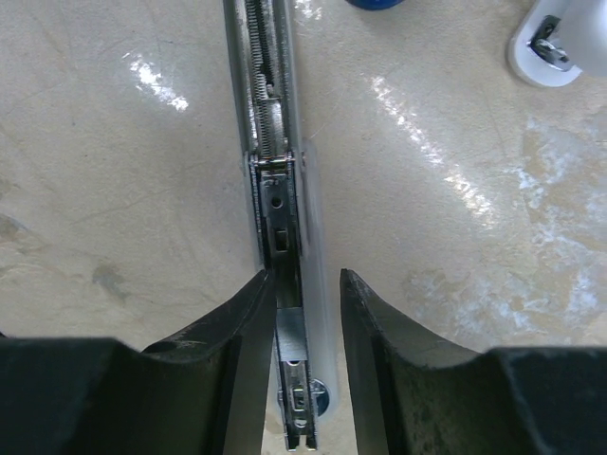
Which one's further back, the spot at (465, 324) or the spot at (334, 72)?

the spot at (465, 324)

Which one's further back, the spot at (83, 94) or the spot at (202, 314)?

the spot at (202, 314)

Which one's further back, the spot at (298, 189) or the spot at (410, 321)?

the spot at (298, 189)

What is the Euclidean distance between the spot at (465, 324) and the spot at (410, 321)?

roughly 11.5 cm

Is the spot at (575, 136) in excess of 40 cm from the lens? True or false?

false

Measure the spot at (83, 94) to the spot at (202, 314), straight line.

roughly 11.7 cm

